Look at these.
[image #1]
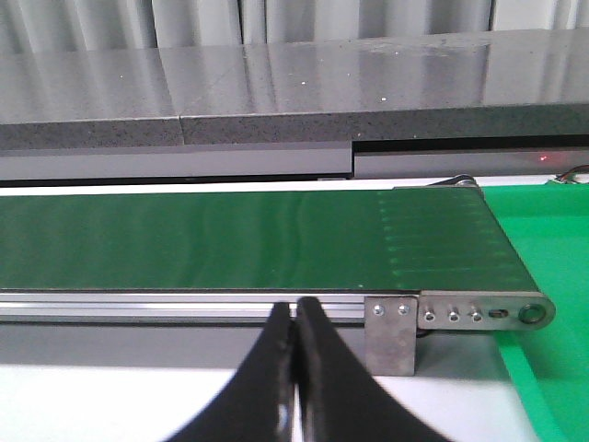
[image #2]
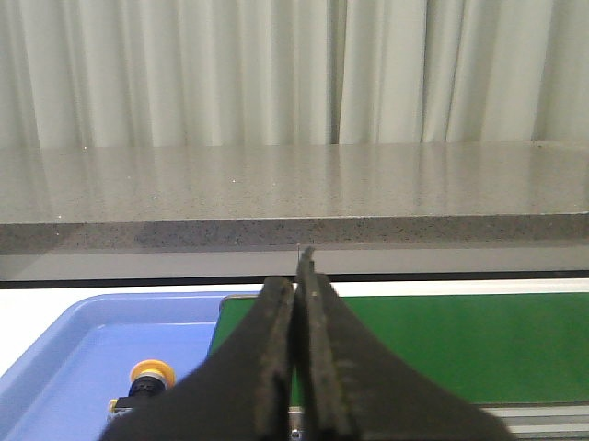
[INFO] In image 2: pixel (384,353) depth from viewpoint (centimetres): 7.9
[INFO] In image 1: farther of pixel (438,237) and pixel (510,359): pixel (438,237)
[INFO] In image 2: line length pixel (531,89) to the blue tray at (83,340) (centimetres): 114.7
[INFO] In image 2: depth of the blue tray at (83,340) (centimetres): 49.2
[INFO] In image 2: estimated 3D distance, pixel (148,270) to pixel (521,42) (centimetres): 103.8
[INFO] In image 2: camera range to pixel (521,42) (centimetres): 113.3
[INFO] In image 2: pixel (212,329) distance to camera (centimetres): 50.9
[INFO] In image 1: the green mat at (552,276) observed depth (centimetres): 39.2
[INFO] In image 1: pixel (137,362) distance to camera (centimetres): 34.5
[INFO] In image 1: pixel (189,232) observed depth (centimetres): 37.8
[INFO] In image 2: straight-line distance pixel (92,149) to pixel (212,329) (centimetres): 79.6
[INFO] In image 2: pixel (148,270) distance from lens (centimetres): 62.3
